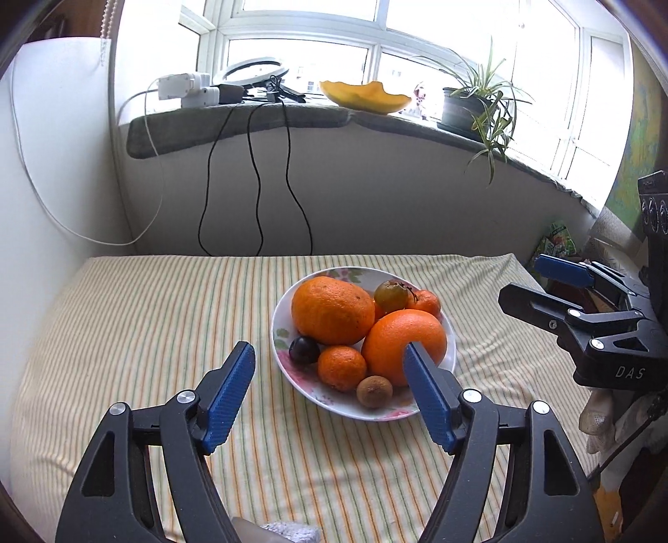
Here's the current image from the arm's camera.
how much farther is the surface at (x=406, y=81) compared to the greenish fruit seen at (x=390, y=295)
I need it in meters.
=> 0.695
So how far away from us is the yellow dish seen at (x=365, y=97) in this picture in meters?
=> 0.369
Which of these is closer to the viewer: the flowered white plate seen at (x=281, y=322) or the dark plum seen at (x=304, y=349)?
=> dark plum
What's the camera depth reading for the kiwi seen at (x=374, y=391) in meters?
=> 0.172
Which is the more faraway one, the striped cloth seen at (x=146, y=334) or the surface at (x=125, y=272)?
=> surface at (x=125, y=272)
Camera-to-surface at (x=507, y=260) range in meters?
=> 0.411
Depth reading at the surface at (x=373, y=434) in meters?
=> 0.183
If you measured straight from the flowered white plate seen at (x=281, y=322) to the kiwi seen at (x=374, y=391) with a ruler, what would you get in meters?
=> 0.105
